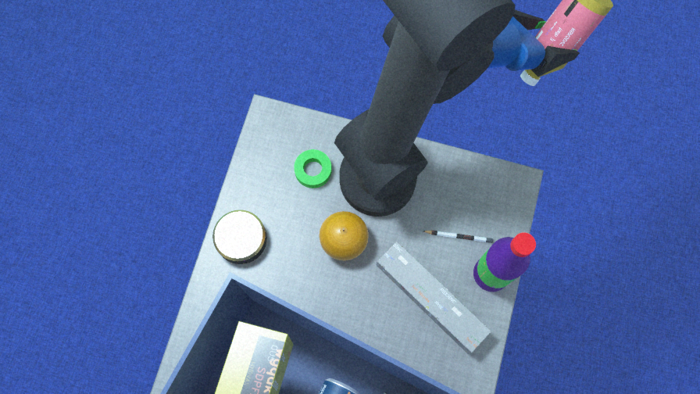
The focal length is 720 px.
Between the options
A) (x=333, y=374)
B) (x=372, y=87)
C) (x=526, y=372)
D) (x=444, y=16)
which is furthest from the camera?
(x=372, y=87)

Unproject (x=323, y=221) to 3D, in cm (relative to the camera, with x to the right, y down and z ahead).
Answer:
(-4.2, 4.0, 115.3)

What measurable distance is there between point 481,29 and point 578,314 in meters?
1.570

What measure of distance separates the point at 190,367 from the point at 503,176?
600 millimetres

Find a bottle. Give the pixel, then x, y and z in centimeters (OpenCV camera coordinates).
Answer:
(569, 28), at (33.6, -25.8, 110.1)

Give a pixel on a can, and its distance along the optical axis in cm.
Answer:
(240, 237), 115.3 cm

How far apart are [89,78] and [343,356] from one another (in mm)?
1565

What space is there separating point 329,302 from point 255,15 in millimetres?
1457

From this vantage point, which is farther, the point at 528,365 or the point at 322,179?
the point at 528,365

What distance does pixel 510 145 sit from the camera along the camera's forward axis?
7.344 ft

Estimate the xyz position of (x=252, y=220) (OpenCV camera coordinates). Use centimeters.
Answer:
(-15.7, 3.9, 116.1)

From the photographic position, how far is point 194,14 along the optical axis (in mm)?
2366

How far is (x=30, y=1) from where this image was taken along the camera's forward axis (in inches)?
93.72

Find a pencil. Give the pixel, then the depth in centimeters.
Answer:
(459, 236), 118.2 centimeters

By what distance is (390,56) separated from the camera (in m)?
0.825

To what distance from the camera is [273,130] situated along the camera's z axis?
124.1cm

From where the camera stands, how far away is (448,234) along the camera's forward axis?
118.3 cm

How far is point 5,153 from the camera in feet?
7.328

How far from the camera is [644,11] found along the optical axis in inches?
93.20

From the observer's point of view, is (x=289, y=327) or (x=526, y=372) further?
(x=526, y=372)
